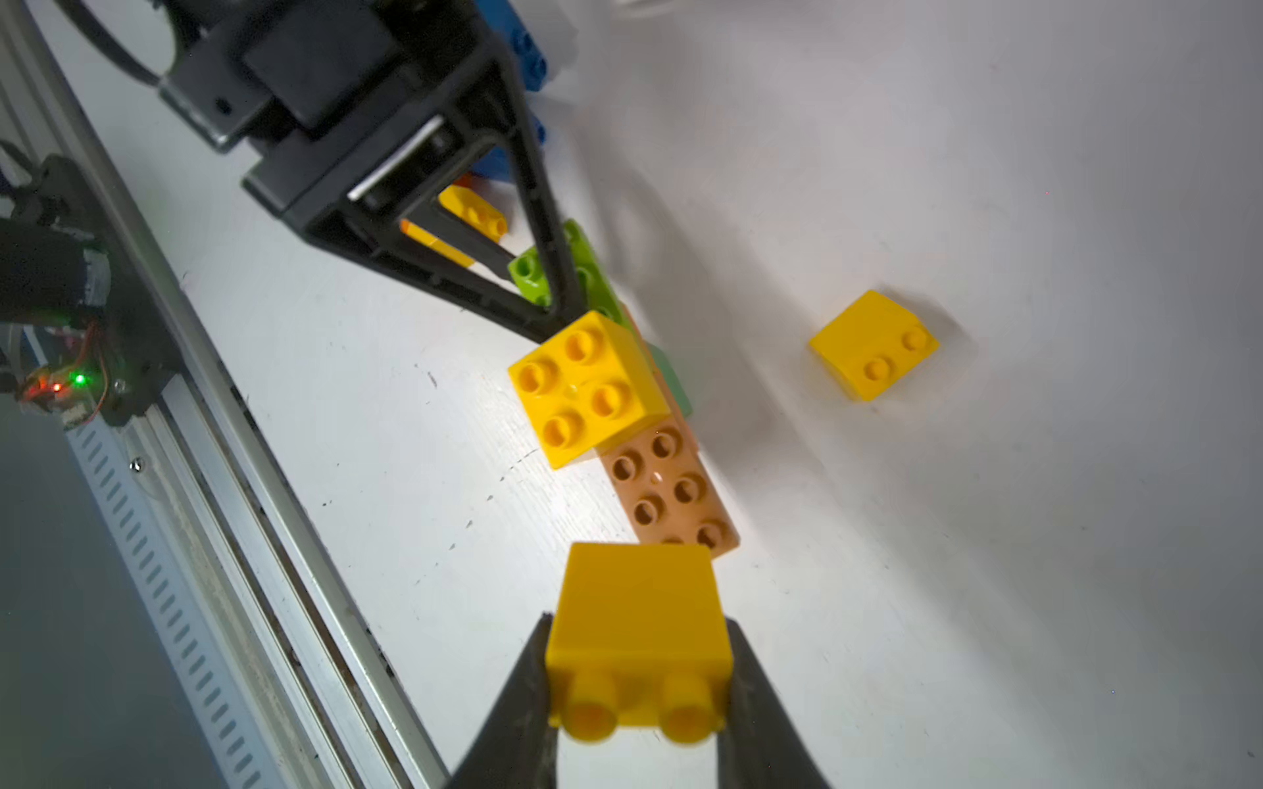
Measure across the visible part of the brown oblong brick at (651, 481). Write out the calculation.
Physical span ≈ 2.8 cm
Opposite edges: (618, 497), (699, 458)
Apparent span = √((699 − 618)² + (497 − 458)²) = 90 px
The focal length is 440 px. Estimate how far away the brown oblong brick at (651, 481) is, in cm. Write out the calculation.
Depth = focal length × physical span ÷ apparent span = 440 × 2.8 ÷ 90 = 13.7 cm
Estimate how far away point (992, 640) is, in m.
0.180
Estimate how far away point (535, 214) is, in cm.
12.7
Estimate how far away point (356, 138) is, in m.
0.101
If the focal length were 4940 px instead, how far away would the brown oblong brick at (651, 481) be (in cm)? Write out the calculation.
Depth = focal length × physical span ÷ apparent span = 4940 × 2.8 ÷ 90 = 153.7 cm
